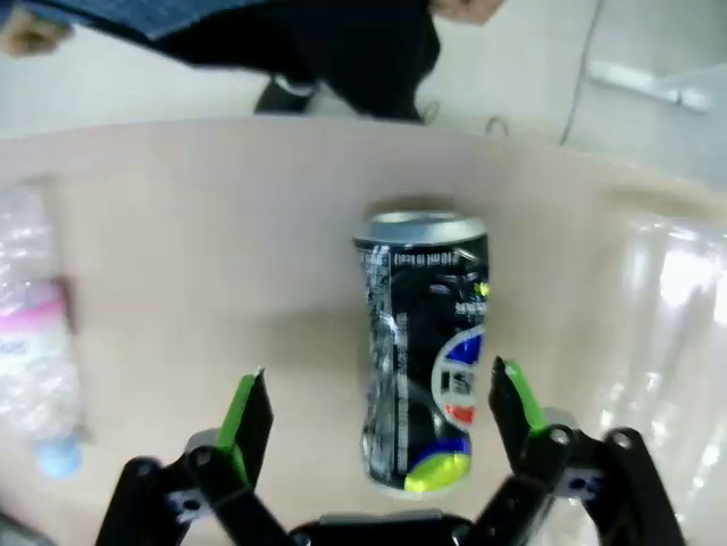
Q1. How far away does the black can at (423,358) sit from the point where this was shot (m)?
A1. Close to 0.135 metres.

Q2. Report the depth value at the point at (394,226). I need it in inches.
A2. 5.1 inches, roughly.

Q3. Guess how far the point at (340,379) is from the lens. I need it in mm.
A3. Close to 163 millimetres.

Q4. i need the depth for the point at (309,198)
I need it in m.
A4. Approximately 0.145 metres.

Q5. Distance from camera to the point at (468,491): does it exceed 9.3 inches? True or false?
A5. false

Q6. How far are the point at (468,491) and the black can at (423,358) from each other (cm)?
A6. Estimated: 9.7 centimetres.

